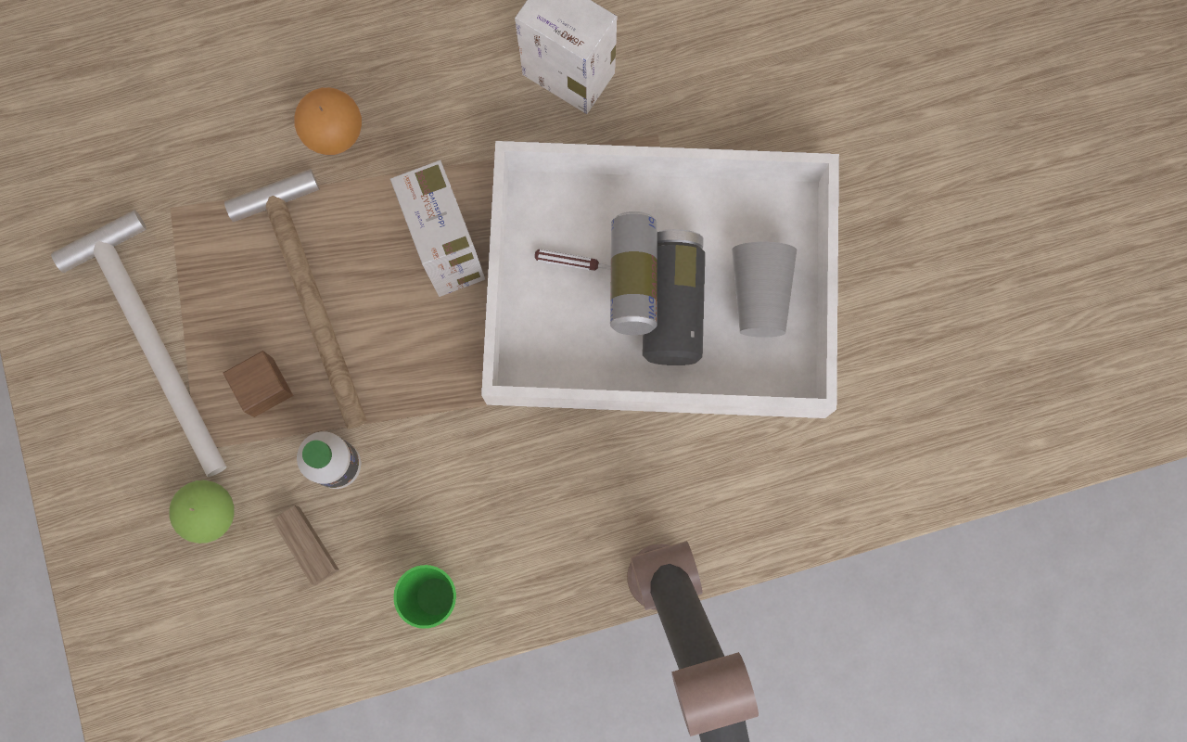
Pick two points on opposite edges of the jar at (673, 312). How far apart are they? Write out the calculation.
Physical size ≈ 15.7 cm
Edge pixels: (672, 365), (676, 229)
Apparent size = √((676 − 672)² + (365 − 229)²) = 136 px
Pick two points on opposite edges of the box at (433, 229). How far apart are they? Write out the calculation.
Physical size ≈ 5.7 cm
Edge pixels: (413, 238), (462, 219)
Apparent size = √((462 − 413)² + (238 − 219)²) = 53 px
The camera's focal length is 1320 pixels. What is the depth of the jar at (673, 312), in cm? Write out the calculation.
Distance from the camera = focal length × physical size / apparent size = 1320 × 15.7 / 136 = 152.4 cm
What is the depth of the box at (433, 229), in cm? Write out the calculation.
Distance from the camera = focal length × physical size / apparent size = 1320 × 5.7 / 53 = 142.0 cm
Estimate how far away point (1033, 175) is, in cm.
161.1
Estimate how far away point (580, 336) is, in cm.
157.3
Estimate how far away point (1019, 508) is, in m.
2.243
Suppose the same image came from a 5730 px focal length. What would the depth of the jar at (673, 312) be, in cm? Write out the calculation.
Distance from the camera = focal length × physical size / apparent size = 5730 × 15.7 / 136 = 661.5 cm
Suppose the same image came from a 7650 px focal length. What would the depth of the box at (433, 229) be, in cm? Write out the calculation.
Distance from the camera = focal length × physical size / apparent size = 7650 × 5.7 / 53 = 822.7 cm
